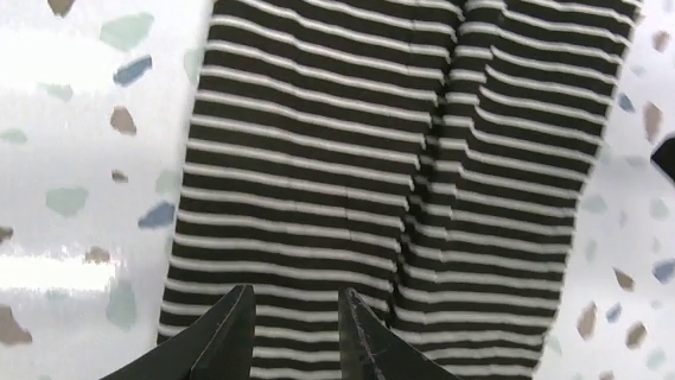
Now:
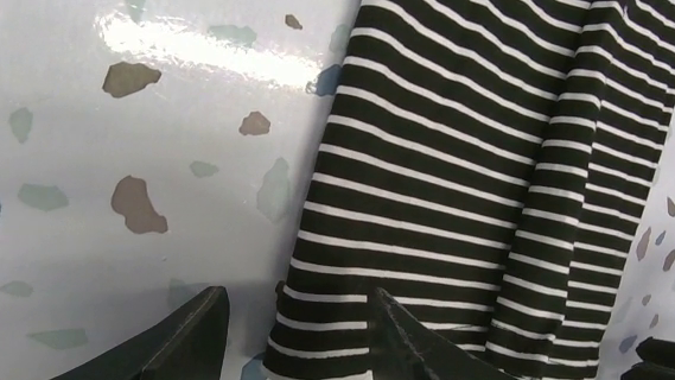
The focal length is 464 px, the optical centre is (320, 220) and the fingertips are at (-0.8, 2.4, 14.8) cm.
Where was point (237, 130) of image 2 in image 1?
[81, 261]
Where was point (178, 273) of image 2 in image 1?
[45, 371]
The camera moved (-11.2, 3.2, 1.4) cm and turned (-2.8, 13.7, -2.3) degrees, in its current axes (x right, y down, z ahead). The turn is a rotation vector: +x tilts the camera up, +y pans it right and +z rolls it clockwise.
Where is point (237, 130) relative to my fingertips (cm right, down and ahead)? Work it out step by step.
Match in image 1: (81, 261)
Lens distortion: small
Without the rotation = (81, 261) rotated by (2.8, -13.7, 2.3) degrees = (-83, 230)
Disparity in x = -83 − 237 = -320 px
Pixels from centre = -83 − 320 = -403 px
Depth = (focal length × move right − pixels from centre × move ahead) ÷ disparity = (464 × (-11.2) − (-403) × 1.4) ÷ (-320) = (-5196.8 − (-564.2)) ÷ (-320) = -4632.6 ÷ (-320) = 14.5 cm
Right of the camera = (x − centre x) × depth ÷ focal length = (237 − 320) × 14.5 ÷ 464 = -2.6 cm
Down from the camera = (y − centre y) × depth ÷ focal length = (130 − 220) × 14.5 ÷ 464 = -2.8 cm
From the fingertips = (right, down, depth) − fingertips = (-2.6, -2.8, 14.5) − (-0.8, 2.4, 14.8) = (-1.8, -5.2, -0.3) cm
Is that point where the fingertips would close? no
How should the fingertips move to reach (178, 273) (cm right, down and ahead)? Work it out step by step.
Match in image 1: (45, 371)
Lens distortion: small
Without the rotation = (45, 371) rotated by (2.8, -13.7, 2.3) degrees = (-134, 358)
Disparity in x = -134 − 178 = -312 px
Pixels from centre = -134 − 320 = -454 px
Depth = (focal length × move right − pixels from centre × move ahead) ÷ disparity = (464 × (-11.2) − (-454) × 1.4) ÷ (-312) = (-5196.8 − (-635.6)) ÷ (-312) = -4561.2 ÷ (-312) = 14.6 cm
Right of the camera = (x − centre x) × depth ÷ focal length = (178 − 320) × 14.6 ÷ 464 = -4.5 cm
Down from the camera = (y − centre y) × depth ÷ focal length = (273 − 220) × 14.6 ÷ 464 = 1.7 cm
From the fingertips = (right, down, depth) − fingertips = (-4.5, 1.7, 14.6) − (-0.8, 2.4, 14.8) = (-3.7, -0.7, -0.2) cm
Is that point where the fingertips would close? maybe
